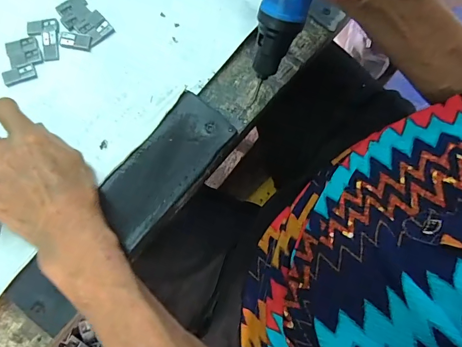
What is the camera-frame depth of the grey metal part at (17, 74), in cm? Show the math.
Edges: (3, 80), (36, 70)
Physical size across the view ≈ 3.1 cm
Apparent size = √((36 − 3)² + (80 − 70)²) = 34 px
Focal length ≈ 370 px
Depth = focal length × physical size ÷ apparent size = 370 × 3.1 ÷ 34 = 33.7 cm
